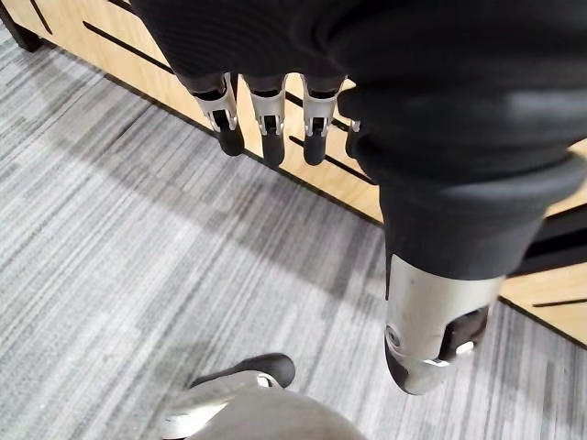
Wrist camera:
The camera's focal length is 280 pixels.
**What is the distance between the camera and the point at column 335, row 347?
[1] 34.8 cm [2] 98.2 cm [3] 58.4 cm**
[3] 58.4 cm

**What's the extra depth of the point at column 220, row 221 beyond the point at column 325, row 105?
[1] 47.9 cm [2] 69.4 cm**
[1] 47.9 cm

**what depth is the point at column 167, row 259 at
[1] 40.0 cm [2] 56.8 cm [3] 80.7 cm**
[2] 56.8 cm

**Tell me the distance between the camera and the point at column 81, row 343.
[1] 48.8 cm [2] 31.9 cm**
[1] 48.8 cm

